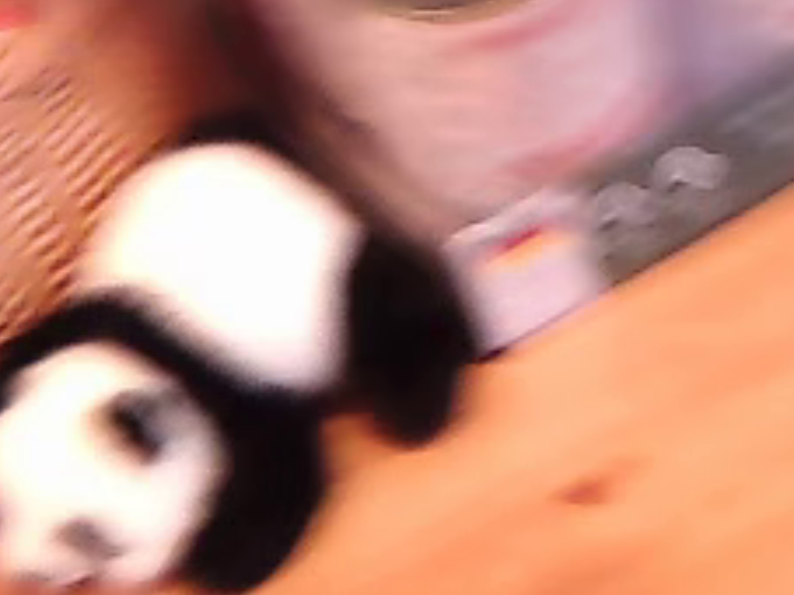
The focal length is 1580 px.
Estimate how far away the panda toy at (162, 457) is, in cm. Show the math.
Real span ≈ 14.7 cm
Endpoints: (56, 590), (356, 216)
Span in the image = √((356 − 56)² + (590 − 216)²) = 479 px
Depth = focal length × real span ÷ span in the image = 1580 × 14.7 ÷ 479 = 48.5 cm
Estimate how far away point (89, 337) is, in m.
0.483
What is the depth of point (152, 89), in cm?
52.9
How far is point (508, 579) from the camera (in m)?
0.460
